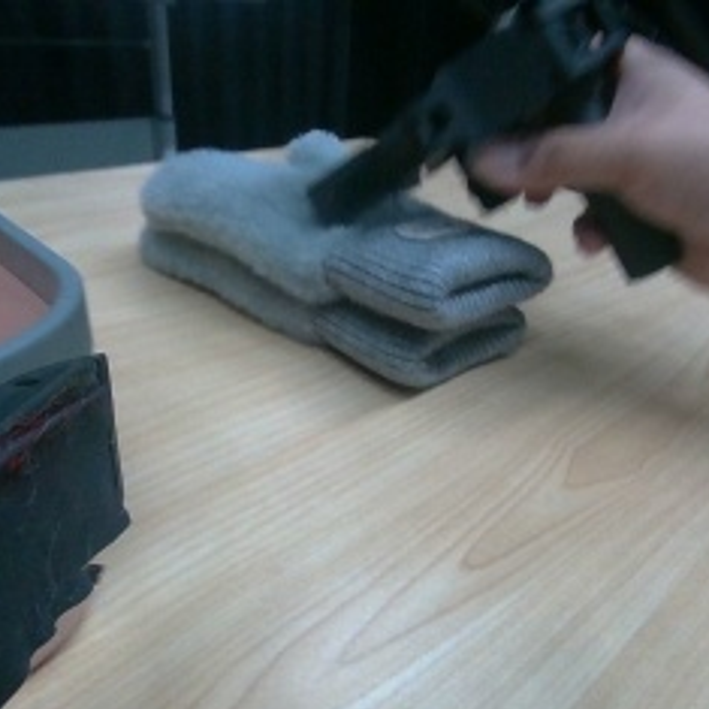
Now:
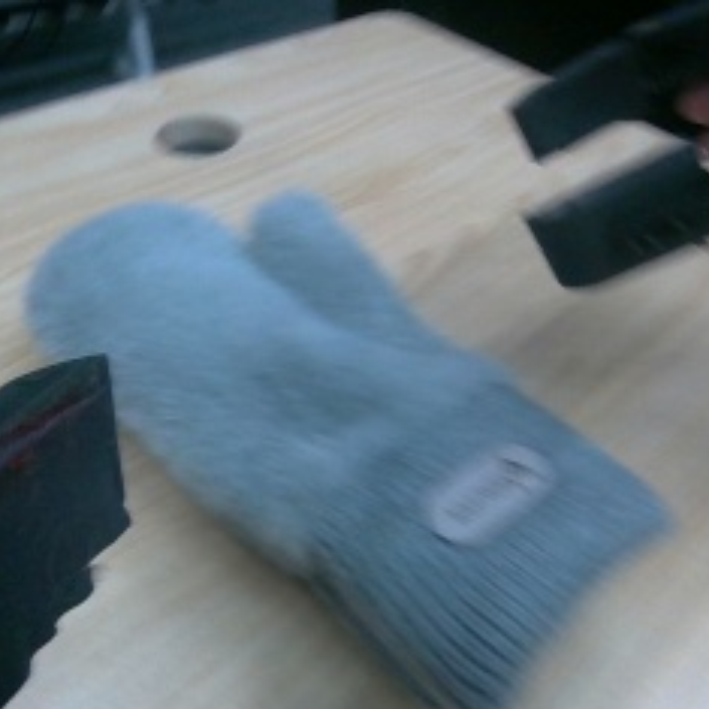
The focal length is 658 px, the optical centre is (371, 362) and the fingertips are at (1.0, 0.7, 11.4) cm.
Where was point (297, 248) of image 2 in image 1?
[314, 161]
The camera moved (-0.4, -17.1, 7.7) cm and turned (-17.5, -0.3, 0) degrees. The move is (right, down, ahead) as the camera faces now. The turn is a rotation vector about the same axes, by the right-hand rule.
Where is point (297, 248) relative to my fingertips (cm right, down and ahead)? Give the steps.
In image 1: (314, 161)
Lens distortion: small
Without the rotation = (314, 161) rotated by (17.5, 0.3, 0) degrees = (309, -90)
Shift in y = -90 - 248 = -338 px
Pixels from centre = -90 - 362 = -452 px
Depth = (focal length * move down - pixels from centre * move ahead) / shift = (658 * (-17.1) - (-452) * 7.7) / (-338) = (-11251.8 - (-3480.4)) / (-338) = -7771.4 / (-338) = 23.0 cm
Right of the camera = (x - centre x) * depth / focal length = (297 - 371) * 23.0 / 658 = -2.6 cm
Down from the camera = (y - centre y) * depth / focal length = (248 - 362) * 23.0 / 658 = -4.0 cm
From the fingertips = (right, down, depth) - fingertips = (-2.6, -4.0, 23.0) - (1.0, 0.7, 11.4) = (-3.6, -4.7, 11.6) cm
If I closed now, would that point be between the fingertips? no
